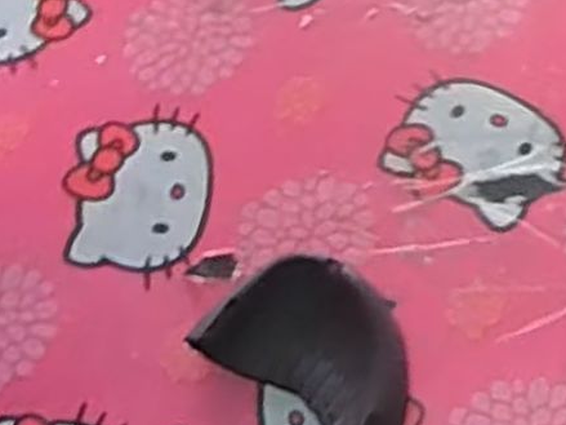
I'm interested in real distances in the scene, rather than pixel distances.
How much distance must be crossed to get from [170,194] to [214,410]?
111 mm

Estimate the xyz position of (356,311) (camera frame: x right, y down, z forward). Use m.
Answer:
(0.035, 0.046, 0.458)

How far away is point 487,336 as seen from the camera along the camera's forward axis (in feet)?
1.51

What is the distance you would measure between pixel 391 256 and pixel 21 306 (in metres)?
0.18

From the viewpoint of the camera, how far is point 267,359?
1.529 ft

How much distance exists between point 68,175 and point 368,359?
0.615 ft

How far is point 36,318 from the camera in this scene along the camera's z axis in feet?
1.69

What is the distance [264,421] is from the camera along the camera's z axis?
473mm

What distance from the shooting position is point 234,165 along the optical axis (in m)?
0.51

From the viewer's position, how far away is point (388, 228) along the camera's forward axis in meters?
0.49

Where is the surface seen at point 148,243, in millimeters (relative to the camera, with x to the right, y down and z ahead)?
(-64, 15, 511)

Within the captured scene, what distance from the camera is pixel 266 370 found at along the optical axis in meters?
0.47

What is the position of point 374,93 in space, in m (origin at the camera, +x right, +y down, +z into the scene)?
(0.048, -0.062, 0.509)

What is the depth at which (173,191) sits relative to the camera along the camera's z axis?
1.695ft

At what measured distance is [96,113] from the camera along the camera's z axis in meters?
0.54
